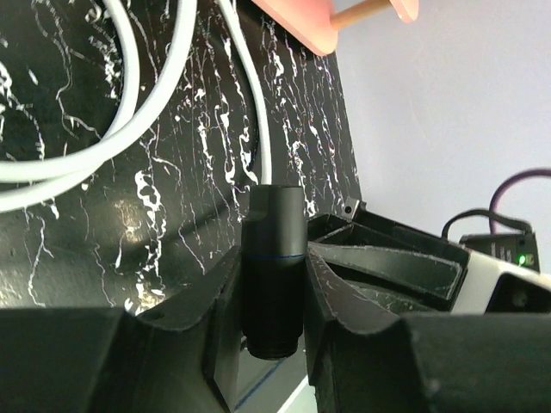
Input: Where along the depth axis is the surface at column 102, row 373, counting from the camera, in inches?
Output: 1.3 inches
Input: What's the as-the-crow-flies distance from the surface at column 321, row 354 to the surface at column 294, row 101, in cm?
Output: 57.3 centimeters
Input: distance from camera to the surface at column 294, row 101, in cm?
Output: 60.1 centimeters
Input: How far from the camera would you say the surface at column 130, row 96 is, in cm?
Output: 32.7 centimeters
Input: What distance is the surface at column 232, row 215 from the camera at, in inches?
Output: 17.6 inches
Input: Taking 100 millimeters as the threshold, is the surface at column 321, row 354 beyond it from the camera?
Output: no
